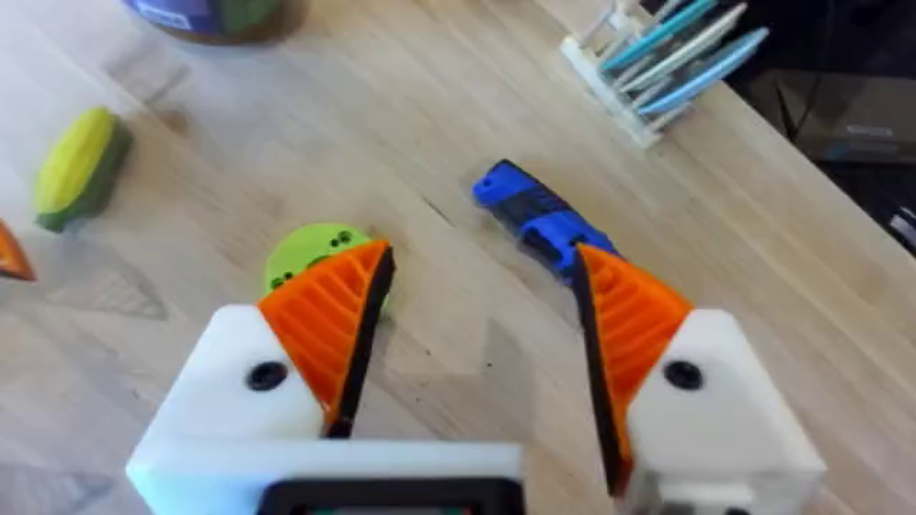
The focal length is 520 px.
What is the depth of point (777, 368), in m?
0.476
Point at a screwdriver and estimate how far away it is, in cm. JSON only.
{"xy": [533, 215], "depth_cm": 40.9}
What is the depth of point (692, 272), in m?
0.476
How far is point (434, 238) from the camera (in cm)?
42.3
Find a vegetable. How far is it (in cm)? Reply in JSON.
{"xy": [75, 169], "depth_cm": 34.0}
